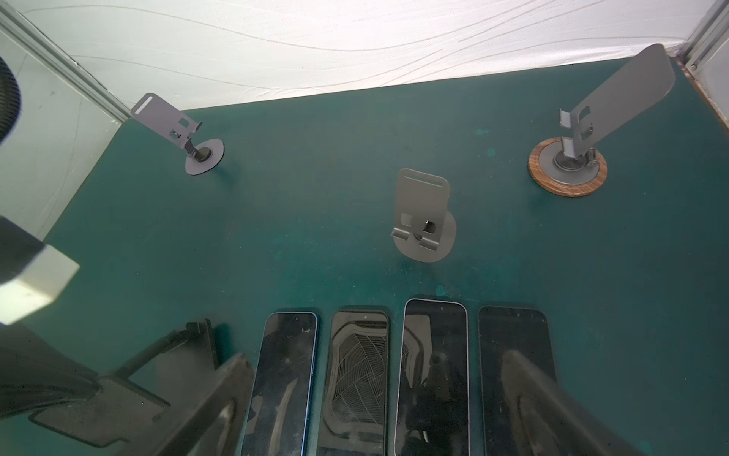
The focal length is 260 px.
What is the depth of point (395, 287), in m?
0.330
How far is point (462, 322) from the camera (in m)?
0.293
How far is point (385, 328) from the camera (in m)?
0.306
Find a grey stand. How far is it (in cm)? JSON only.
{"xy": [153, 111], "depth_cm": 43.6}
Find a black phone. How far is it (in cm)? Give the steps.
Location: (353, 425)
Opposite edges: (325, 382), (387, 384)
Apparent size = sqrt((387 - 325)**2 + (384 - 382)**2) = 62 px
Physical size ~ 7.0 cm
Depth = focal length * physical size / apparent size = 260 * 7.0 / 62 = 29.4 cm
